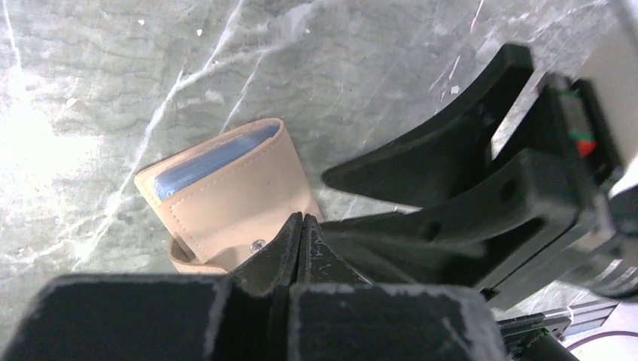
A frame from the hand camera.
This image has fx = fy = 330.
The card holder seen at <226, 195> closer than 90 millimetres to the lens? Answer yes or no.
No.

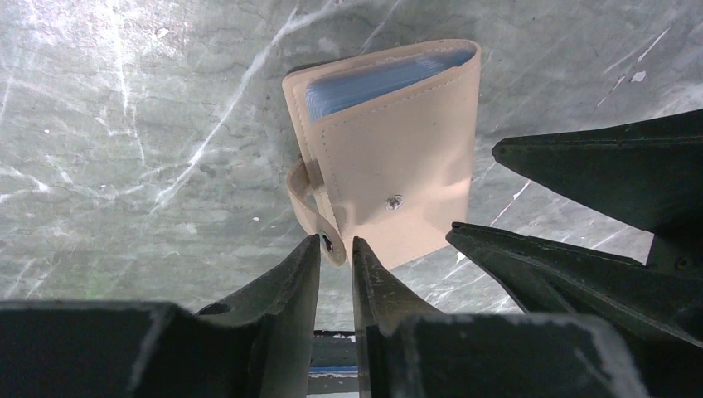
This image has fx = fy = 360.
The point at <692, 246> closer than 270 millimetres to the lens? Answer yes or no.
Yes.

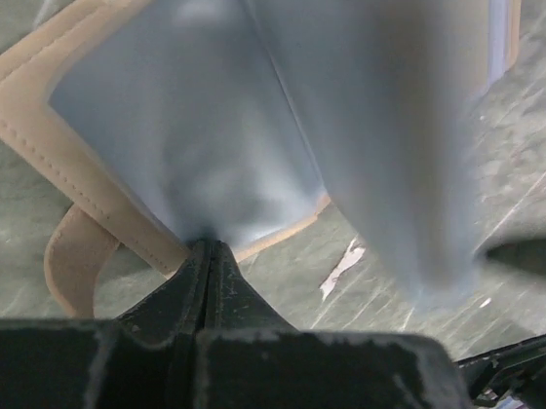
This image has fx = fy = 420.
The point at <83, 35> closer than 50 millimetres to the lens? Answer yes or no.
No.

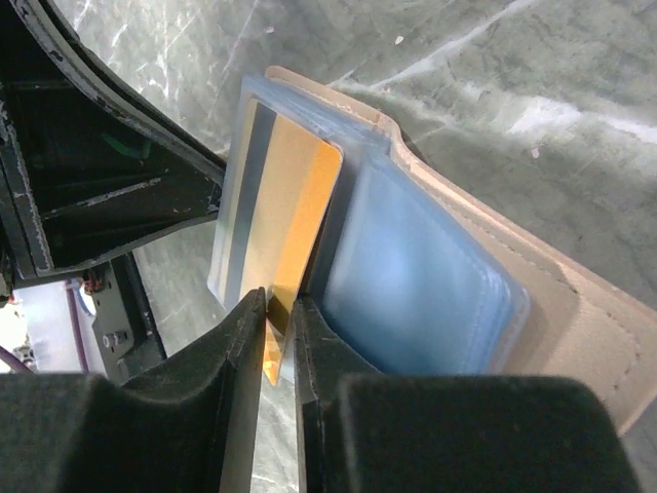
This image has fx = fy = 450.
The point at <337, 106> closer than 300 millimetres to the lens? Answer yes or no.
Yes.

